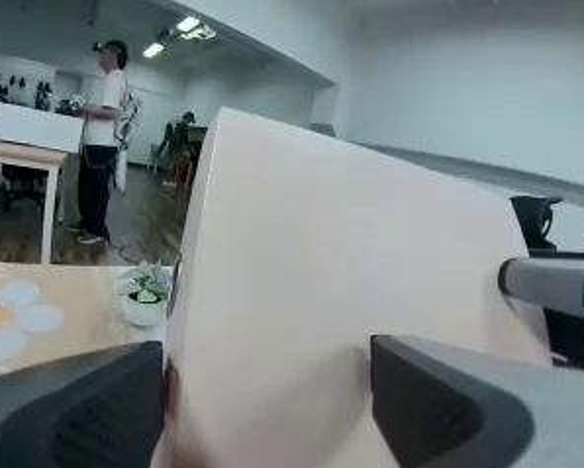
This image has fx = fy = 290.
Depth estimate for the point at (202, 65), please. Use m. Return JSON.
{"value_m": 5.138}
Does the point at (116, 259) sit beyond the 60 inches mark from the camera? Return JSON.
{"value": true}
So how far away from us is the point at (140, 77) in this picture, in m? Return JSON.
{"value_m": 4.717}
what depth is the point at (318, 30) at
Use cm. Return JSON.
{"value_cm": 275.6}
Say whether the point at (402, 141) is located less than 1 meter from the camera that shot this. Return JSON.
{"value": false}
